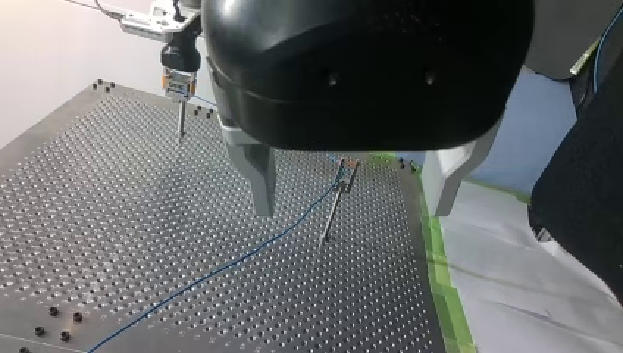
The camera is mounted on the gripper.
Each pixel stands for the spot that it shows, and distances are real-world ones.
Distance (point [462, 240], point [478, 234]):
67mm
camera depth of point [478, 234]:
976mm
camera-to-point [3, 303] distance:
546mm
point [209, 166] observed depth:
906mm
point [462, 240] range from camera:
931mm
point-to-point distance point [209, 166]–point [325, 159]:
283mm
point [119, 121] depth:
965mm
